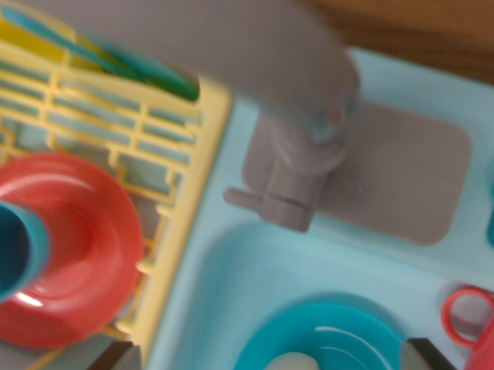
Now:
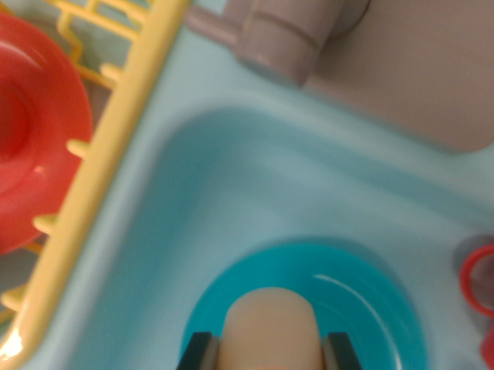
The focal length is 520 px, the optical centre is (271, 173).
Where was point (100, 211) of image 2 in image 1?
[167, 313]
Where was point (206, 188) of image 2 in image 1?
[235, 267]
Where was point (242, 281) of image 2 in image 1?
[272, 339]
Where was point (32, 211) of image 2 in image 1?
[104, 304]
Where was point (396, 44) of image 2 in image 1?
[367, 178]
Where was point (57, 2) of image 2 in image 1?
[106, 144]
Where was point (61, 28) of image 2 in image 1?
[112, 163]
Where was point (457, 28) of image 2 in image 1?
[408, 162]
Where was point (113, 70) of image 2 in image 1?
[166, 209]
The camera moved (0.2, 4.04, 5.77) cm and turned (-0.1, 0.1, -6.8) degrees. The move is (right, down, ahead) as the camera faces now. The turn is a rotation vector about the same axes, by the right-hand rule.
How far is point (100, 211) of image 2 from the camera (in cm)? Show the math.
Same point in image 1: (167, 313)
Lens distortion: small
Corrected for the turn = (167, 313) rotated by (0.1, -0.1, 6.8) degrees = (150, 299)
Parallax in y = 299 - 211 = 88 px
Pixels from centre = 299 - 173 = 126 px
Depth = (focal length · move down - pixels from centre · move ahead) / parallax = (520 · 4.04 - 126 · 5.77) / 88 = (2100.8 - 727.02) / 88 = 1373.78 / 88 = 15.6 cm
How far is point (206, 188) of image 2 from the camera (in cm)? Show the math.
Same point in image 1: (235, 267)
Lens distortion: small
Corrected for the turn = (235, 267) rotated by (0.1, -0.1, 6.8) degrees = (223, 261)
Parallax in y = 261 - 188 = 73 px
Pixels from centre = 261 - 173 = 88 px
Depth = (focal length · move down - pixels from centre · move ahead) / parallax = (520 · 4.04 - 88 · 5.77) / 73 = (2100.8 - 507.76) / 73 = 1593.04 / 73 = 21.8 cm
